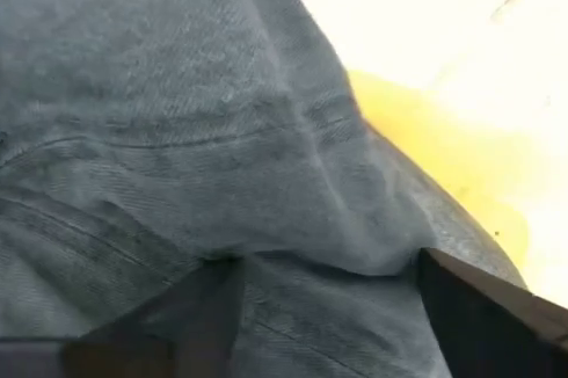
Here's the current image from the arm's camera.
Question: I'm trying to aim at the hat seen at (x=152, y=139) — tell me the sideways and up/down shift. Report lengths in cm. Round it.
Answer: Adjust 5 cm to the left and 4 cm up.

